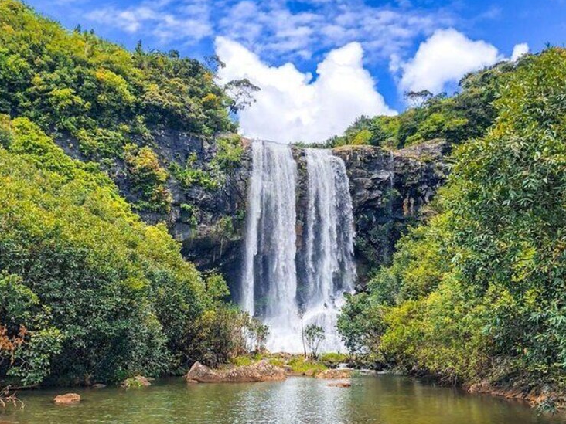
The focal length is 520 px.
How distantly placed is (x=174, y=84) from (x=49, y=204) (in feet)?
104

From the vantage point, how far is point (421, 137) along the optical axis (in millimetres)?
57250

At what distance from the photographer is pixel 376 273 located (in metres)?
51.0

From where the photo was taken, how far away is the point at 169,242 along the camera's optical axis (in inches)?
1517

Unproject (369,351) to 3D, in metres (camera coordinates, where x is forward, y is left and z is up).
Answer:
(40.50, -6.76, -10.97)

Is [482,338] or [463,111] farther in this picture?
[463,111]

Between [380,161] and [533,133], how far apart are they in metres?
43.8

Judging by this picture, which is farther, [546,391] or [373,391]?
[373,391]

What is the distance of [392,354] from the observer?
109 ft

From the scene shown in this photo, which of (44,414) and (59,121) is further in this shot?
(59,121)

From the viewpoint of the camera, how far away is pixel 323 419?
1516 centimetres

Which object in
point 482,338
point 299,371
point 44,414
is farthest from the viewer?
point 299,371

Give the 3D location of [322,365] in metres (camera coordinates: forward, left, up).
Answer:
(40.39, -3.05, -12.01)

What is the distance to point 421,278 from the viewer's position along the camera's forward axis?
3157 cm

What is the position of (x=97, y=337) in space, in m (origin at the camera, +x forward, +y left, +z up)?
(22.21, 7.94, -5.38)

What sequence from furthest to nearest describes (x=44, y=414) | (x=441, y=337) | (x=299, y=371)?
(x=299, y=371)
(x=441, y=337)
(x=44, y=414)

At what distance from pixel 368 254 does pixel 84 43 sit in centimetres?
3601

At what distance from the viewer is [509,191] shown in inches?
366

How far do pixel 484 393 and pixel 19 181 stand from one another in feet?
73.5

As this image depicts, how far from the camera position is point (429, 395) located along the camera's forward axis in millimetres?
21157

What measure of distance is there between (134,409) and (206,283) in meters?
28.8

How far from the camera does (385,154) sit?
52863 millimetres

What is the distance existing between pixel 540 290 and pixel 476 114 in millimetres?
49523
